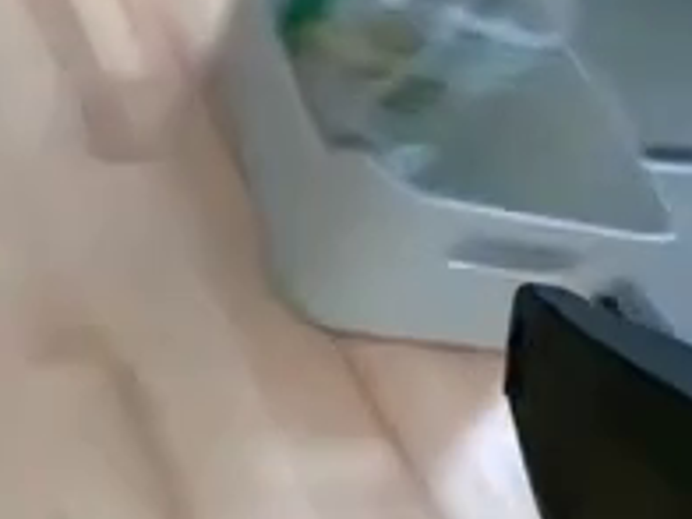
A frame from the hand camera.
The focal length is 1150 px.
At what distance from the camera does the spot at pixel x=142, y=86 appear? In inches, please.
20.2 inches.

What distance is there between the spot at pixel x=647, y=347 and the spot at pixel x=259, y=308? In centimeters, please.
36.1 centimeters.

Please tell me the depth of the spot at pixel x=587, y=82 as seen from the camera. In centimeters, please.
53.3 centimeters.

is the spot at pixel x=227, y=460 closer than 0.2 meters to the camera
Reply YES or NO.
NO.

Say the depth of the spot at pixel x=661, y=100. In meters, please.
2.744 meters.

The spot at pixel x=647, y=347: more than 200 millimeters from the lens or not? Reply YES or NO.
NO.

